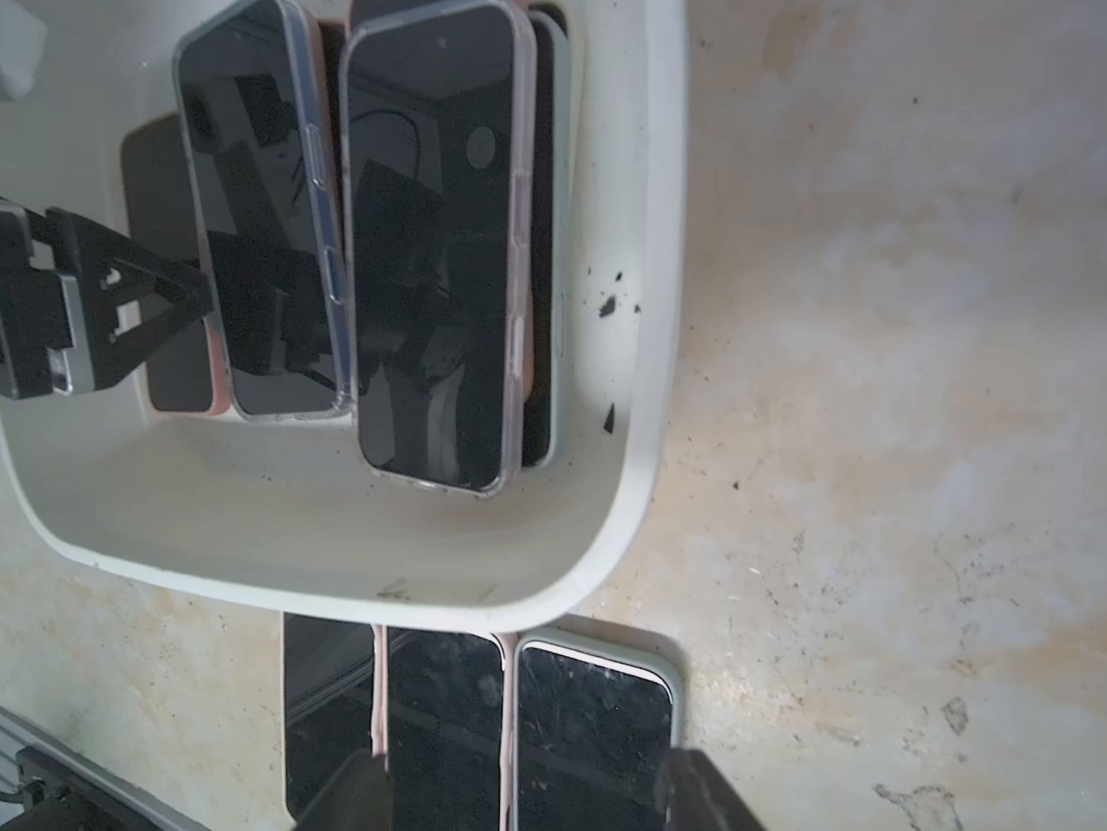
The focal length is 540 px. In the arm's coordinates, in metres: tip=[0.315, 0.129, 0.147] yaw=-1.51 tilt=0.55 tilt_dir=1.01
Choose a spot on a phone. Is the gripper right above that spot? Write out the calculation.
Phone: pixel (253, 59)
Going straight down, the gripper lands at: (685, 535)
Gap right in the image ≈ -0.163 m
Gap up in the image ≈ 0.170 m
Image right, in the arm's axes = (cos(yaw), sin(yaw)) = (cos(-1.51), sin(-1.51)) = (0.061, -0.998)
Image up, in the arm's axes = (-sin(yaw), cos(yaw)) = (0.998, 0.061)
Move = gap right × image right + gap up × image up = -0.163 × (0.061, -0.998) + 0.170 × (0.998, 0.061) = (0.160, 0.173) m
Goal = tip + move = (0.315, 0.129) + (0.160, 0.173) = (0.475, 0.302) m
Distance to move = √(0.160² + 0.173²) = 0.236 m
Lined up (within 0.02 m)? 0.236 ≥ 0.02, so no
